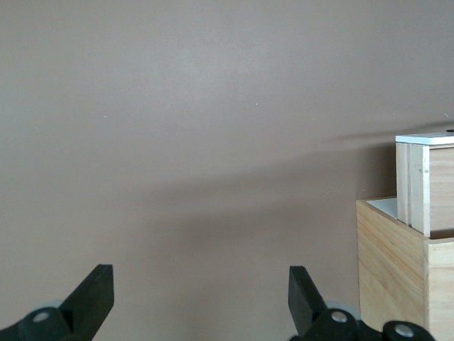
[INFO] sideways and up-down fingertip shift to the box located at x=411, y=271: right by 11 inches, down by 5 inches
